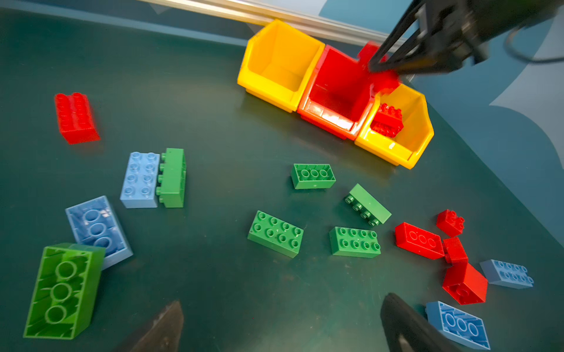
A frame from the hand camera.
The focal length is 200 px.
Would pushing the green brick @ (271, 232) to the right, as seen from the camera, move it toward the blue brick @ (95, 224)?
No.
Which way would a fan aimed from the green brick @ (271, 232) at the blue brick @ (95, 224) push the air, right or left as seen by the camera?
Left.
